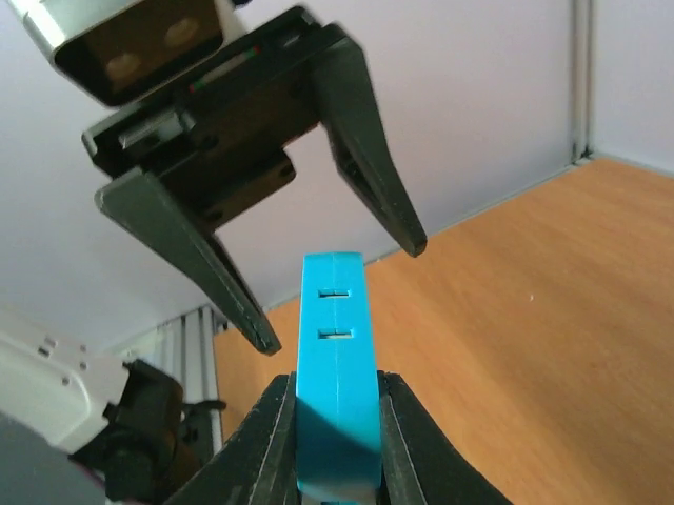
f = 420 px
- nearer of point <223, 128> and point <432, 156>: Point <223, 128>.
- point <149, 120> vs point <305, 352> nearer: Point <305, 352>.
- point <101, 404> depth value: 0.31 metres.
